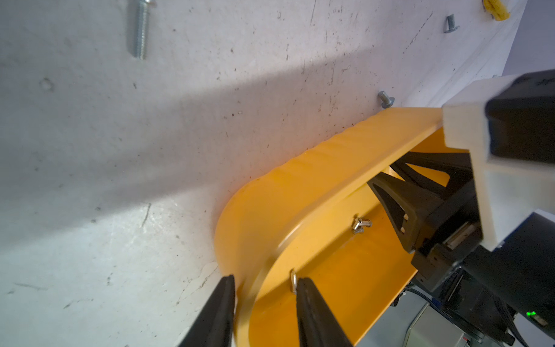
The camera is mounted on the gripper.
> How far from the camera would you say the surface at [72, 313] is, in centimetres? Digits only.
10.5
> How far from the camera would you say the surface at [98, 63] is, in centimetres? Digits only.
8.2
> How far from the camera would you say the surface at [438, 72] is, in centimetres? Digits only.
25.5
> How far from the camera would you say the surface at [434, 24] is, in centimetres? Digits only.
21.7
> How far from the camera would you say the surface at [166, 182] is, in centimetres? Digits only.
11.2
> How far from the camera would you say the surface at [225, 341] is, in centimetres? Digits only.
7.5
